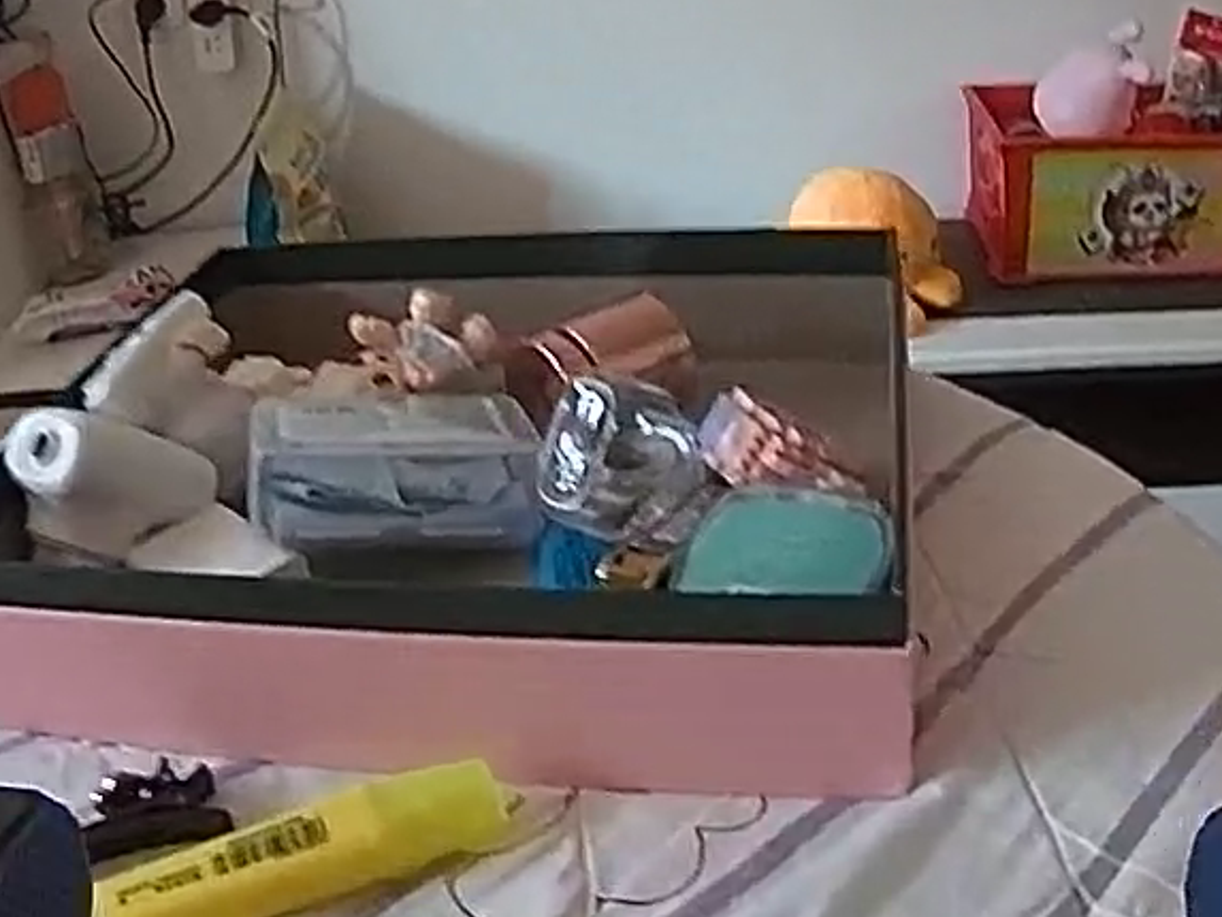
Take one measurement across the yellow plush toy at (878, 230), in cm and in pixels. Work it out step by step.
Real span ≈ 19.1 cm
Edge pixels: (814, 175), (960, 300)
Span in pixels = √((960 - 814)² + (300 - 175)²) = 192 px
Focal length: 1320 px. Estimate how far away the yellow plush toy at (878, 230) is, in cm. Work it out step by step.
Depth = focal length × real span / span in pixels = 1320 × 19.1 / 192 = 131.3 cm
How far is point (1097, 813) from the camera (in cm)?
29.2
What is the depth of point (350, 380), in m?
0.450
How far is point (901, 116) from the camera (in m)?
1.478
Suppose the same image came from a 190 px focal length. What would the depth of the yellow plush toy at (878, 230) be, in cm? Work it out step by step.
Depth = focal length × real span / span in pixels = 190 × 19.1 / 192 = 18.9 cm
